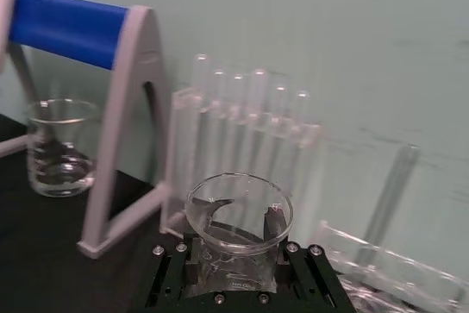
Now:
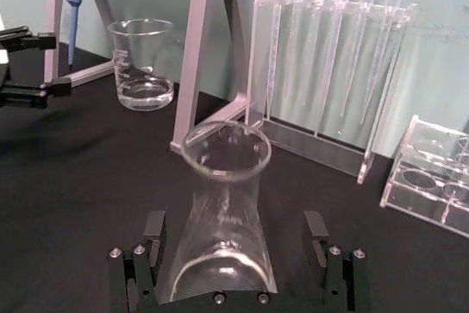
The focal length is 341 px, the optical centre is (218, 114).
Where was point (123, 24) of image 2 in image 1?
[44, 104]
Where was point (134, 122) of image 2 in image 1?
[44, 213]
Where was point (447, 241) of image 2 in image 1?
out of view
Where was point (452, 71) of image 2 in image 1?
[353, 181]
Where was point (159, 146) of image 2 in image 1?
[69, 245]
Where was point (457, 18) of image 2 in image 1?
[354, 135]
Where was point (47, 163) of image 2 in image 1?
out of view
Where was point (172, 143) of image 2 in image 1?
[81, 243]
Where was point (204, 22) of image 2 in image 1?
[121, 124]
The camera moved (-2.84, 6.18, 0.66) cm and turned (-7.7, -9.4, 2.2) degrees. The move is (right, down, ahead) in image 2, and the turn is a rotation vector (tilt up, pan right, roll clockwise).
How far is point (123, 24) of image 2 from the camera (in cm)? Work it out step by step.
Same point in image 1: (44, 104)
Lens distortion: small
Without the rotation = (44, 104) rotated by (7.7, 9.4, -2.2) degrees = (107, 65)
Disparity in y = 65 − 24 = 41 px
Pixels from centre = 65 − 114 = -49 px
Depth = (focal length × move down − pixels from centre × move ahead) ÷ disparity = (341 × 6.18 − (-49) × 0.66) ÷ 41 = (2107.38 − (-32.34)) ÷ 41 = 2139.72 ÷ 41 = 52.2 cm
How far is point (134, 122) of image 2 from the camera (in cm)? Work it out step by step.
Same point in image 1: (44, 213)
Lens distortion: small
Without the rotation = (44, 213) rotated by (7.7, 9.4, -2.2) degrees = (116, 165)
Disparity in y = 165 − 122 = 43 px
Pixels from centre = 165 − 114 = 51 px
Depth = (focal length × move down − pixels from centre × move ahead) ÷ disparity = (341 × 6.18 − 51 × 0.66) ÷ 43 = (2107.38 − 33.66) ÷ 43 = 2073.72 ÷ 43 = 48.2 cm
